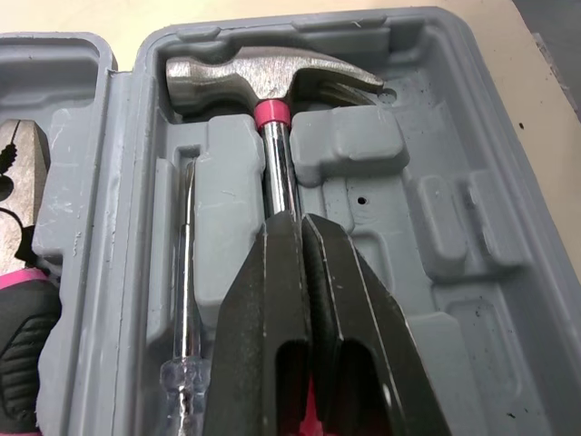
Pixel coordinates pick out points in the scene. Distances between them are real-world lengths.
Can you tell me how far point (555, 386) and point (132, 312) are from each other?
4.31 inches

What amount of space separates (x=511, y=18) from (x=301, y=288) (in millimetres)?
195

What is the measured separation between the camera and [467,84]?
0.115m

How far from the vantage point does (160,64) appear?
0.404 ft

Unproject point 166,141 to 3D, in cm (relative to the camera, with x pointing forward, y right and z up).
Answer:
(11.7, -4.1, 2.5)

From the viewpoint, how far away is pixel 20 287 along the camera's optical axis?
0.095 meters

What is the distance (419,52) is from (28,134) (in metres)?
0.138

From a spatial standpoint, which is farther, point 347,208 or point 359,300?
point 347,208

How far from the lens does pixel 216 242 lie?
99 millimetres

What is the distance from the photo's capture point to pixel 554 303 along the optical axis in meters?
0.090

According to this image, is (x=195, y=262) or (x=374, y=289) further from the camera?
(x=195, y=262)

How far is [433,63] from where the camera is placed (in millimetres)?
128

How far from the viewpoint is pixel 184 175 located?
0.114 meters

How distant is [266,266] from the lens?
7.2 cm

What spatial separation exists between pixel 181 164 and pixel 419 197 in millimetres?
77

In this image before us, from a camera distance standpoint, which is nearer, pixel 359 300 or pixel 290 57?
pixel 359 300

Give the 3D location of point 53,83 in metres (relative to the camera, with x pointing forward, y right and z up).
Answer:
(0.131, -0.088, 0.050)
